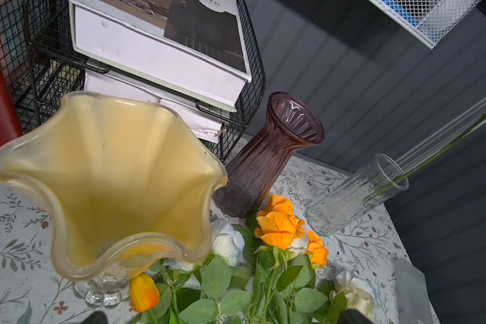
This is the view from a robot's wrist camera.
Q1. Cutting a taut straight cable from the camera to each object, which object, the purple vase at [273, 153] or the creamy-yellow vase at [109, 179], gets the longer cable?
A1. The purple vase.

Q2. If a strip of tape covers one side edge of the picture far enough to hide the creamy-yellow vase at [109, 179] but not the purple vase at [273, 153], which edge is it on: left or right?
A2. Left.

Q3. Suppose the purple vase at [273, 153] was the goal and the gripper had been traveling to the left as the camera sees it. Has it overshot or stopped short?
A3. Overshot.

Q4. Which of the image's two halves, right or left, should you print if you want the creamy-yellow vase at [109, 179] in the print?
A4. Left.

